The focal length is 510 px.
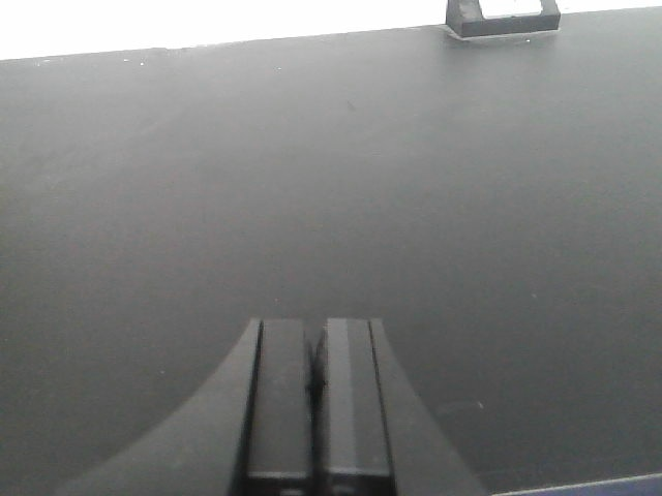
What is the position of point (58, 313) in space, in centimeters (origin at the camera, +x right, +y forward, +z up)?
(-16.7, 32.9, -5.7)

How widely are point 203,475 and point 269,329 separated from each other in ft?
0.15

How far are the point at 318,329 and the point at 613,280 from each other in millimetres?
186

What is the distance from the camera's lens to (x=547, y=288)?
31.5 centimetres

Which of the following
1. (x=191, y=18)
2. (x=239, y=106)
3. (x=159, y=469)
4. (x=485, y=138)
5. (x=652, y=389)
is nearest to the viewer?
(x=159, y=469)

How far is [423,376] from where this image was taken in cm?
26.5

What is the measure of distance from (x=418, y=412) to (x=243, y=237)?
0.31 meters

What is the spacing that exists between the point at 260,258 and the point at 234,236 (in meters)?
0.04

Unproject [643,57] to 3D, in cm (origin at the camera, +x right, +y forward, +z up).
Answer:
(41.2, 65.2, 21.4)

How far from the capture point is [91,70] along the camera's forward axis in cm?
76.9

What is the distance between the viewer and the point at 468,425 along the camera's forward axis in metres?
0.24

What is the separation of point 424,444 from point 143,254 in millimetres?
333

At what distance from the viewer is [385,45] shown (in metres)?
0.80

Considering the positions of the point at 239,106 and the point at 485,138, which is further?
the point at 239,106

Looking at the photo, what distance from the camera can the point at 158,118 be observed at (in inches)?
23.38

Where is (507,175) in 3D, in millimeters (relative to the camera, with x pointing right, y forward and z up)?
(159, 433, 42)

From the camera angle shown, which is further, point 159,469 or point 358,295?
point 358,295

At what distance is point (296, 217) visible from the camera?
0.40m

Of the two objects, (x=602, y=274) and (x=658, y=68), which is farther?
(x=658, y=68)

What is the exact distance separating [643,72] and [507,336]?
488 mm

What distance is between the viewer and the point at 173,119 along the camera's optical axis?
1.940 feet

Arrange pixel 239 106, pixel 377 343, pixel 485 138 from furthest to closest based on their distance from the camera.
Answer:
pixel 239 106 > pixel 485 138 > pixel 377 343

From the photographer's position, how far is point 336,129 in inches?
21.00
